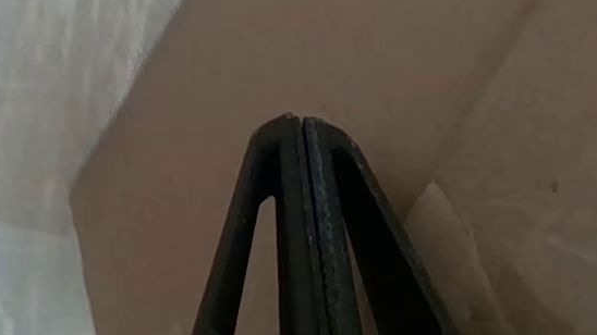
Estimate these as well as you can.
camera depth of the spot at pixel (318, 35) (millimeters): 162
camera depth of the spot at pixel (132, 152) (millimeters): 212
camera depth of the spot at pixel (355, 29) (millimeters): 153
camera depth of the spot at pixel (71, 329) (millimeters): 281
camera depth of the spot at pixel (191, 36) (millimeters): 207
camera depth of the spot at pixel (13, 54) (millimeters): 212
